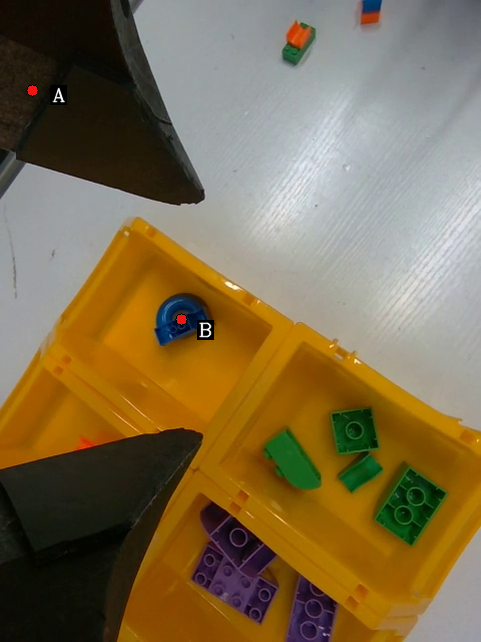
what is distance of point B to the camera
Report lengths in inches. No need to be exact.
13 inches.
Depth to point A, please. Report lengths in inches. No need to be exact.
3 inches.
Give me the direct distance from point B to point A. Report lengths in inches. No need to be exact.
10 inches.
